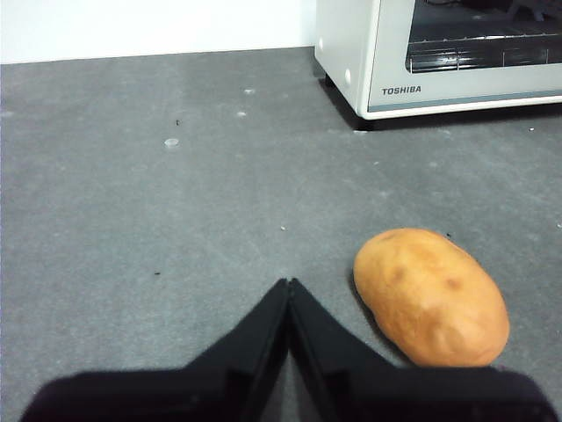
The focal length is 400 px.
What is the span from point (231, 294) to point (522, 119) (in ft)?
1.30

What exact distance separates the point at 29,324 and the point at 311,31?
2.097 feet

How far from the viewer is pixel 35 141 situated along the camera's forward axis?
429 millimetres

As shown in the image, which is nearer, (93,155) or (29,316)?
(29,316)

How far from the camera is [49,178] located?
370 millimetres

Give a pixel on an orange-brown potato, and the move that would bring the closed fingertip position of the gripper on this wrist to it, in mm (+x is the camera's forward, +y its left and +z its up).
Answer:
(432, 296), offset (72, -70, -12)

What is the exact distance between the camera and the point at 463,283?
0.20 m

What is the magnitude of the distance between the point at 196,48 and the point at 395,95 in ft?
1.41

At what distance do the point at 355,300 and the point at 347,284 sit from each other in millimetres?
14

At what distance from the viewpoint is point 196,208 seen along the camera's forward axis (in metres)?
0.33

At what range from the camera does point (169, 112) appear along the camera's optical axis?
1.610 feet

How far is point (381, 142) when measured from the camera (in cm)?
42.1

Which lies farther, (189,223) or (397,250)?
(189,223)

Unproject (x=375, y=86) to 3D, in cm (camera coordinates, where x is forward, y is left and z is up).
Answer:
(39.5, -8.7, 12.3)

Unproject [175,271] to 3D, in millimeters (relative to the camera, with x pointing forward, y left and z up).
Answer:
(278, 78, -42)

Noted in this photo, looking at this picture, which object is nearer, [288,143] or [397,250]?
[397,250]

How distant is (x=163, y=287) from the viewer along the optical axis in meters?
0.27

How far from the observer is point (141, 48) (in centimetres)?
68.1
